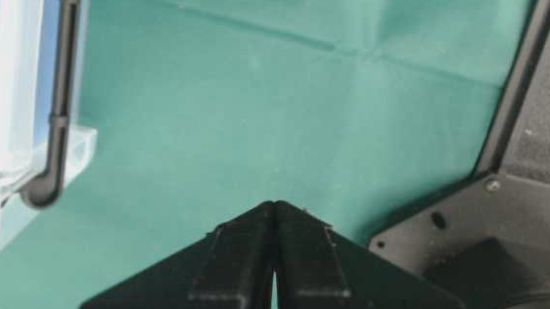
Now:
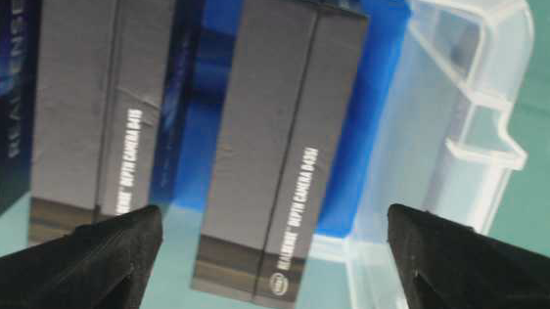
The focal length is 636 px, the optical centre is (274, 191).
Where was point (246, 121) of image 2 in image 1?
out of view
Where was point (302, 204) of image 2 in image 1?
out of view
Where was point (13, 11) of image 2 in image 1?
out of view
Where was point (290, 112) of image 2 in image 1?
out of view
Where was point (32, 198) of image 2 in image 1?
out of view
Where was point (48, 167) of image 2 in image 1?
out of view
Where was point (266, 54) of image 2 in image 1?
out of view
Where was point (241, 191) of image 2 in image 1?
out of view
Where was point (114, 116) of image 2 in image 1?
out of view
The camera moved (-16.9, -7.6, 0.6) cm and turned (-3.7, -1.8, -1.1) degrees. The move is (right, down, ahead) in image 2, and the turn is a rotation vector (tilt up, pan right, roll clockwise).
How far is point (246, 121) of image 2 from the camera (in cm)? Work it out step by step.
Same point in image 1: out of view, so can't triangulate
Depth ≈ 27.7 cm
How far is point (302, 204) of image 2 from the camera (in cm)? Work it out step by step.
Same point in image 1: out of view, so can't triangulate
Depth ≈ 28.9 cm
